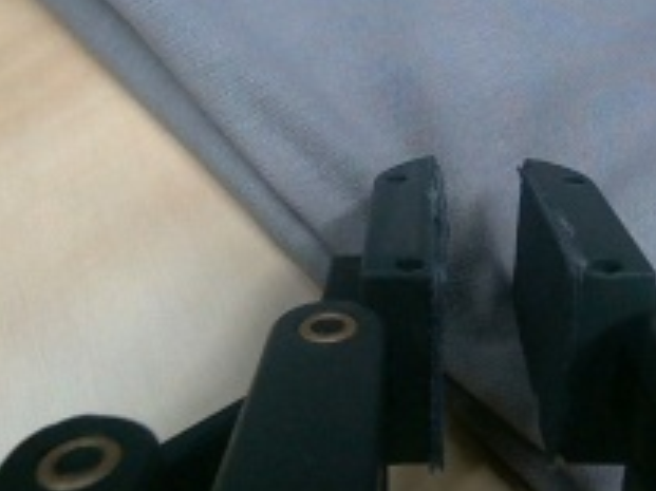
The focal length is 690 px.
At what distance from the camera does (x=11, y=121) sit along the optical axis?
0.440 feet

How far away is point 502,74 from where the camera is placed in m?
0.12

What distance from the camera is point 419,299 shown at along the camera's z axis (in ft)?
0.24

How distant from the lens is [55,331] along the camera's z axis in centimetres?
11.6

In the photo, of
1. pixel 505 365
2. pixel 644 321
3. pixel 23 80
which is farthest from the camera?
pixel 23 80

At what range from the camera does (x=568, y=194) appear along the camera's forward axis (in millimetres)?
86

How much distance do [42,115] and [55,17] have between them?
1.9 cm

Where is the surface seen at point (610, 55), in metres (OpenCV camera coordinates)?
(0.052, -0.035, 0.120)

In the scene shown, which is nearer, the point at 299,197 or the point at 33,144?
the point at 299,197

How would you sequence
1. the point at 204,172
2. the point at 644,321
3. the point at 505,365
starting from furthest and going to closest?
the point at 204,172 > the point at 505,365 > the point at 644,321

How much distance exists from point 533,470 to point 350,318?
35mm

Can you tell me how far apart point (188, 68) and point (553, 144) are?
6.1 centimetres

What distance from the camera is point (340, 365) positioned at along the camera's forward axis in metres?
0.07

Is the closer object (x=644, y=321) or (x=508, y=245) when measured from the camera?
(x=644, y=321)

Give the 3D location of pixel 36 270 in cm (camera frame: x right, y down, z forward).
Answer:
(-4.7, 0.4, 12.1)

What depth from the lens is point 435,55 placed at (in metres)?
0.12

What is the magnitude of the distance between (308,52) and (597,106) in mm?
52

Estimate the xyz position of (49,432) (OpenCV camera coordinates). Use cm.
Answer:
(-2.4, 1.6, 6.6)

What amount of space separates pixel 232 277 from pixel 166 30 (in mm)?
46

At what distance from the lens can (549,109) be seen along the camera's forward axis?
0.368 ft

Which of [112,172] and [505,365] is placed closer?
[505,365]

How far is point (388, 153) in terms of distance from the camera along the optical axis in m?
0.11
